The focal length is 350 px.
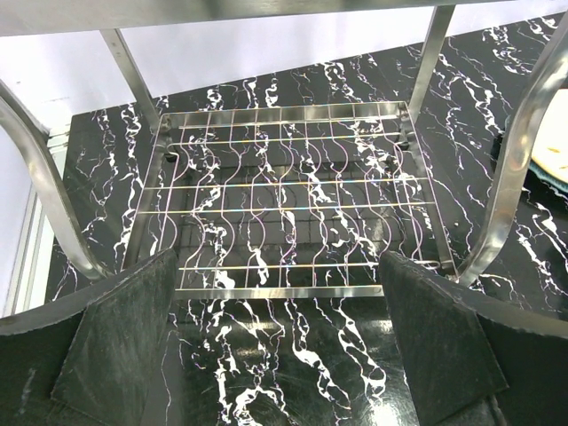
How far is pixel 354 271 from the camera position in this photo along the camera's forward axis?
0.444 m

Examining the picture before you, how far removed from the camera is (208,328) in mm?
418

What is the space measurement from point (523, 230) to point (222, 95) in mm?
539

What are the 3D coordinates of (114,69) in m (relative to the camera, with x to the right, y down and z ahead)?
(-0.300, -0.258, 0.604)

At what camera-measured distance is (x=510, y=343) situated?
0.215 feet

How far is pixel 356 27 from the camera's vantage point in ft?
2.120

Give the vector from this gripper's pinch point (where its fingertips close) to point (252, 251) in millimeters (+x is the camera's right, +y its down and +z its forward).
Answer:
(-43, 29, 320)

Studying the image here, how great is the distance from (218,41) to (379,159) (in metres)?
0.350

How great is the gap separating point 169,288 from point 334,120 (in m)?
0.512

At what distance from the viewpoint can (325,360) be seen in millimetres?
389

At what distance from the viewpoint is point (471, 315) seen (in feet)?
0.264

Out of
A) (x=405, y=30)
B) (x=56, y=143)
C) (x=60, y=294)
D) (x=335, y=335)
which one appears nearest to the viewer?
(x=335, y=335)

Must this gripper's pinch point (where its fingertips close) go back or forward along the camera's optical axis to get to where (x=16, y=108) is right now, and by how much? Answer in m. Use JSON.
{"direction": "forward", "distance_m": 0.101}

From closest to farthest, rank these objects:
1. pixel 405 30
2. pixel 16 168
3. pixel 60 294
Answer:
pixel 60 294 < pixel 16 168 < pixel 405 30

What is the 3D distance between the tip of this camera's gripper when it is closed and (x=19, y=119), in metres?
0.240

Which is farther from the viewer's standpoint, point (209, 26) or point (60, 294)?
point (209, 26)

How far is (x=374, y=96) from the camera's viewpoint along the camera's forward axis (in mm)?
623

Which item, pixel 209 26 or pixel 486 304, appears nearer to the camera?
pixel 486 304

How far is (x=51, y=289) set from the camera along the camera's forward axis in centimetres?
46.0

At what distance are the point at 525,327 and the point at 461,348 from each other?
0.70 inches

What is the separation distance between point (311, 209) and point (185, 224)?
184 mm

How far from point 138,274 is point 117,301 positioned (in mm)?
17

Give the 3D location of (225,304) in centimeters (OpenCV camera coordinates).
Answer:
(-7.4, 11.1, 43.2)

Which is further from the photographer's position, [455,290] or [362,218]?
[362,218]

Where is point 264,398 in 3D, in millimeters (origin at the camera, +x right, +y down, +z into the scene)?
(-22, 198, 372)

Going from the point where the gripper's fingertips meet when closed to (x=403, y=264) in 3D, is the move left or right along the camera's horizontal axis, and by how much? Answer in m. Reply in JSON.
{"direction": "right", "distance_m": 0.044}

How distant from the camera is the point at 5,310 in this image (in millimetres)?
455
